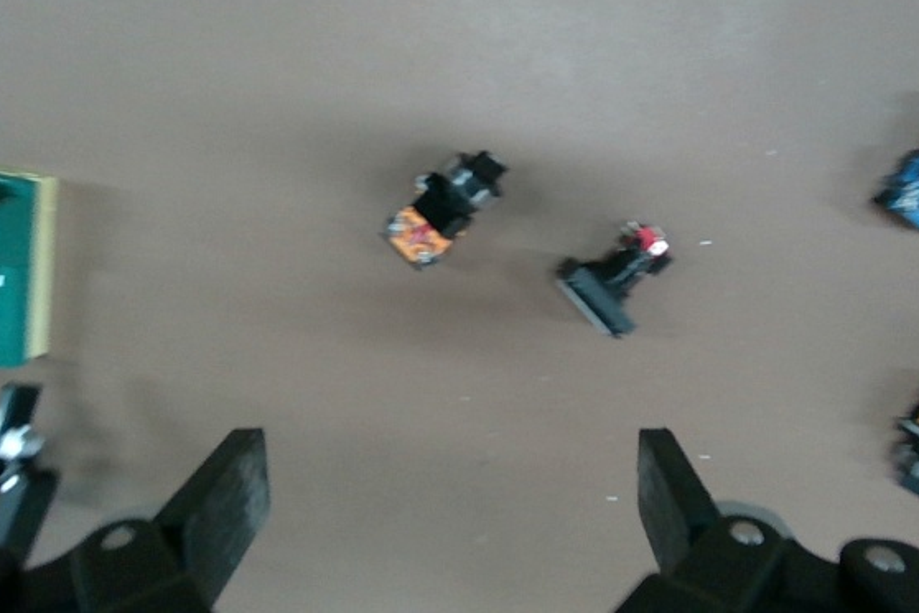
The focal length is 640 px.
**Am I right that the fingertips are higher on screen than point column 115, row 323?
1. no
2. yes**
1.

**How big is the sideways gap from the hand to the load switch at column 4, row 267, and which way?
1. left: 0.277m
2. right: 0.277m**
1.

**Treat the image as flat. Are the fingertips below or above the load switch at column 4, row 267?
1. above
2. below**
2.

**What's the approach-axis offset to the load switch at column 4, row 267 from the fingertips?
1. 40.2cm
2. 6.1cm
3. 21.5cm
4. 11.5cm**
3.

